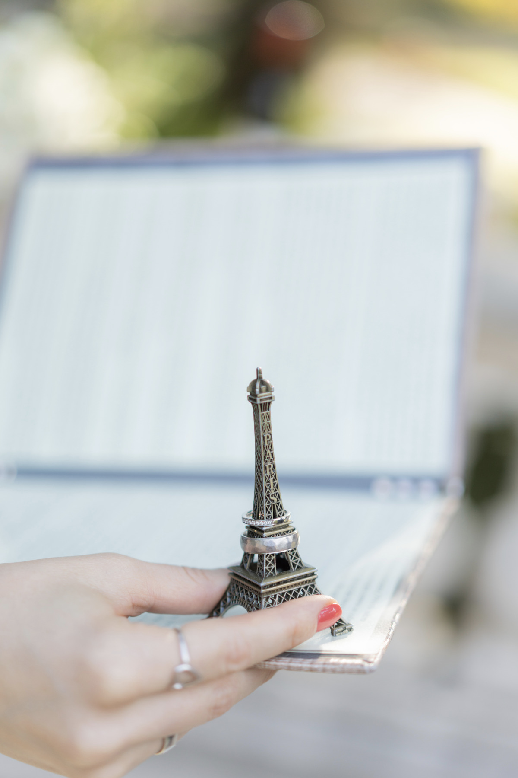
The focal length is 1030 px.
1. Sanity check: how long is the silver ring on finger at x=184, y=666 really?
Probably 0.7 in.
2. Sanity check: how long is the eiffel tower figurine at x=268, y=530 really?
Probably 3.3 in.
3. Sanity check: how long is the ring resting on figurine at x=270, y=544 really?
Probably 0.8 in.
